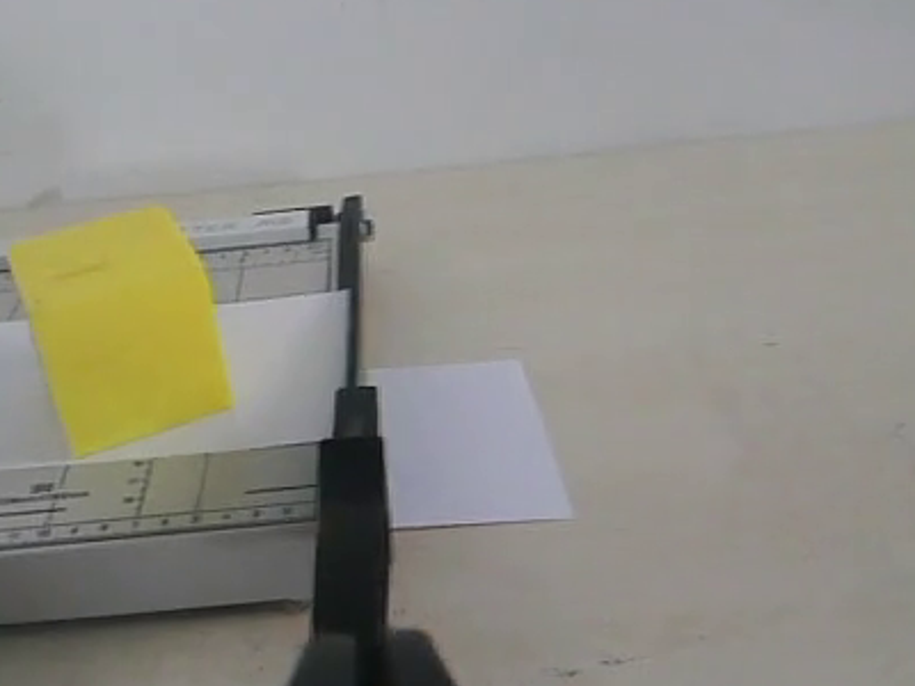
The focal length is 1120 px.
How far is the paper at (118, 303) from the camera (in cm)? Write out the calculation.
Actual span ≈ 8.0 cm
Edges: (93, 223), (159, 430)
Apparent span = √((159 − 93)² + (430 − 223)²) = 217 px
Distance = focal length × actual span / apparent span = 1120 × 8.0 / 217 = 41.3 cm
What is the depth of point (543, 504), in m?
0.413
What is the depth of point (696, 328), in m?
0.498
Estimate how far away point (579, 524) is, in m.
0.402
